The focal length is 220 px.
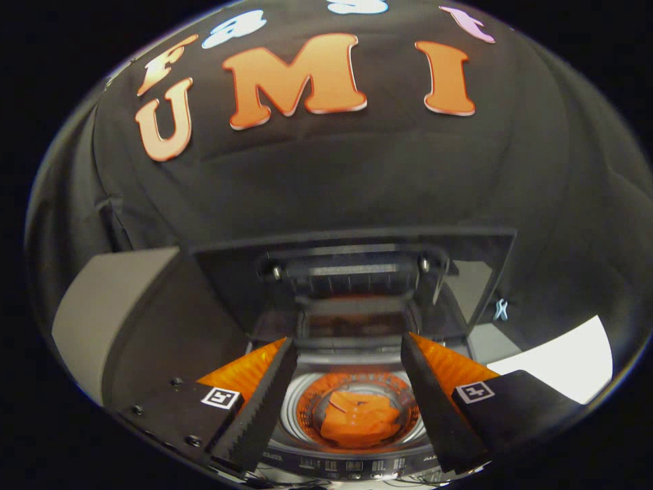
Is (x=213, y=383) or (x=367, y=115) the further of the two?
(x=367, y=115)

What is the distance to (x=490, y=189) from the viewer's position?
22.28 inches

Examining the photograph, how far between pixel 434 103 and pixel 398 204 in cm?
38.9

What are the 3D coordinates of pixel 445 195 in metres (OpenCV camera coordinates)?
(0.368, -0.182, 0.600)

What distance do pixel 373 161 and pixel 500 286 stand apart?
3.077 ft

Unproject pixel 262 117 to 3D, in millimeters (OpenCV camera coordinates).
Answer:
(-192, -413, 499)

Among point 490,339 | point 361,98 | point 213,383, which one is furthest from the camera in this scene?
point 490,339

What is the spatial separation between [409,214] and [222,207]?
0.62 metres

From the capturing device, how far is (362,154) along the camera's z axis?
0.55 m

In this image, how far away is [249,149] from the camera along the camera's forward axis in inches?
22.07

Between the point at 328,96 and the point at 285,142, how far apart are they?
0.19 metres

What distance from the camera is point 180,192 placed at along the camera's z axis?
2.160ft

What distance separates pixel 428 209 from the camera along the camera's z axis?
631mm

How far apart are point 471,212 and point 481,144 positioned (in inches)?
10.92

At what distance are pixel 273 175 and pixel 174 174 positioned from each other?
412mm

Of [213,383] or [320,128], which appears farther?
[320,128]

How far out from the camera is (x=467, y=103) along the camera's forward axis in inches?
16.20

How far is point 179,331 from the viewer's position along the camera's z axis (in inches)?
7.97

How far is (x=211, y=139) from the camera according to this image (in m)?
0.54

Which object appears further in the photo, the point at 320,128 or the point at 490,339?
the point at 490,339

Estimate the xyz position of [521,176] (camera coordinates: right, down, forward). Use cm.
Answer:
(69.3, -29.6, 51.0)

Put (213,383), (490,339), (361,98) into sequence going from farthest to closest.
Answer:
(490,339)
(361,98)
(213,383)

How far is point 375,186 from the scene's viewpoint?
605mm
